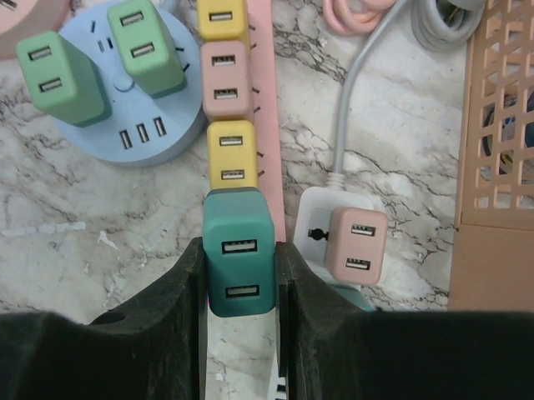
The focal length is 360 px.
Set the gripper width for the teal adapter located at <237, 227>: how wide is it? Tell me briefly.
Approximately 2.4 cm.
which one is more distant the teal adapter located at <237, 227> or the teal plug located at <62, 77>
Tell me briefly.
The teal plug is further.
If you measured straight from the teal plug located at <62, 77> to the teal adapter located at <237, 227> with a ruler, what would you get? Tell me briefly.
13.8 cm or so.
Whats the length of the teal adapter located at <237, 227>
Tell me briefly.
I'd say 5.0 cm.
